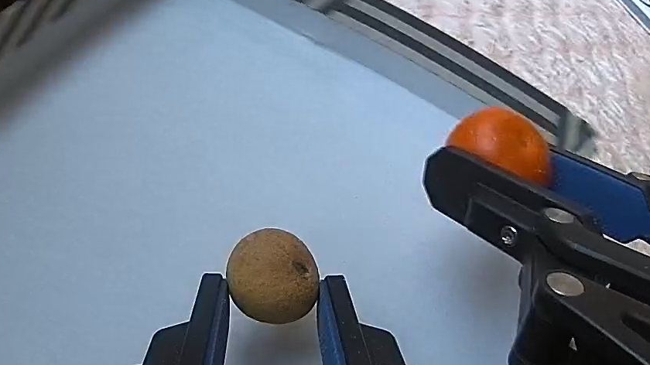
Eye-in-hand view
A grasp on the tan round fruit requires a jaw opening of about 2.2 cm.
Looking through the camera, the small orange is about 12.3 cm away.
